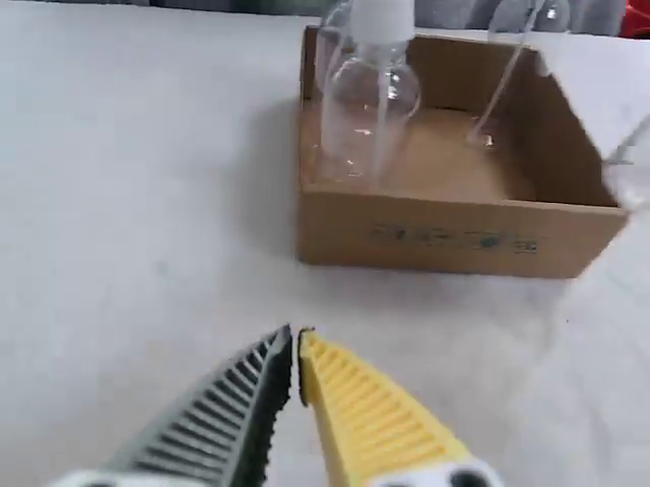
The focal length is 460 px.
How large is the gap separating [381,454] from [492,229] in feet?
0.544

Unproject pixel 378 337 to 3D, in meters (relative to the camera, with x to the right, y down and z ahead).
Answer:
(0.024, 0.044, 0.216)

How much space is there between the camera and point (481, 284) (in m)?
0.242

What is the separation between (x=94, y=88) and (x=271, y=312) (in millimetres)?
214

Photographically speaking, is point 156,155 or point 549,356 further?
point 156,155

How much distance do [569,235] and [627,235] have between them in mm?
74

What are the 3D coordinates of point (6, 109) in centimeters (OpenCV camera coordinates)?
(-20.4, -8.6, 29.2)

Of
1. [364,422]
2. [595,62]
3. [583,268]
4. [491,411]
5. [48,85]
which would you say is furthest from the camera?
[595,62]

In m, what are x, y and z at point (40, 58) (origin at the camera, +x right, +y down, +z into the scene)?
(-0.206, -0.134, 0.329)

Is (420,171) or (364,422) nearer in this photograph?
(364,422)

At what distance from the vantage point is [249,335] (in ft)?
0.693

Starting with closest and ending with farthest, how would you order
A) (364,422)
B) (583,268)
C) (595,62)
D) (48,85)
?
(364,422) → (583,268) → (48,85) → (595,62)

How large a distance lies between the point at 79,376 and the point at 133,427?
3.3 cm

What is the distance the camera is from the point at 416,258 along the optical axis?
0.798 feet

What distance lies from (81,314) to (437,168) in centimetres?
22.0

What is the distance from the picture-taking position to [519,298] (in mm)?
239

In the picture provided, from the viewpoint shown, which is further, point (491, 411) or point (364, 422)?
point (491, 411)

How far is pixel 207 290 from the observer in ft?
0.734

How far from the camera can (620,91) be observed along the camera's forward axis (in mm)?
369

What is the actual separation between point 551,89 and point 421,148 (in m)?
0.085

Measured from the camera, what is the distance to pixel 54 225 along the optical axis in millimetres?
239

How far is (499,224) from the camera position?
225mm

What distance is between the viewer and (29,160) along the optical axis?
0.266m
